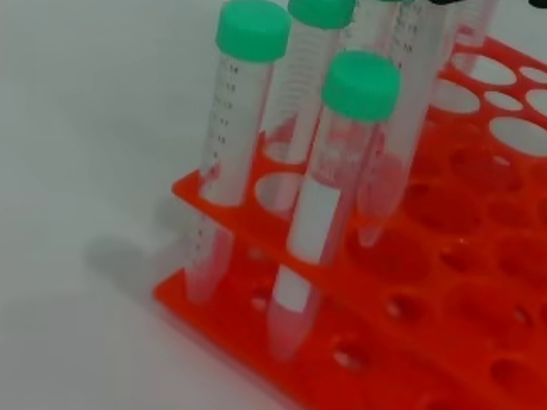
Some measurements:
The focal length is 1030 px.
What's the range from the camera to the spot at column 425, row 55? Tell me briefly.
Maybe 13 inches.
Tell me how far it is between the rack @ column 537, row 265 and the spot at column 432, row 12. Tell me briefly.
Close to 4 inches.
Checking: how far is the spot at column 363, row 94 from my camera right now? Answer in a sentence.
The spot at column 363, row 94 sits about 11 inches away.
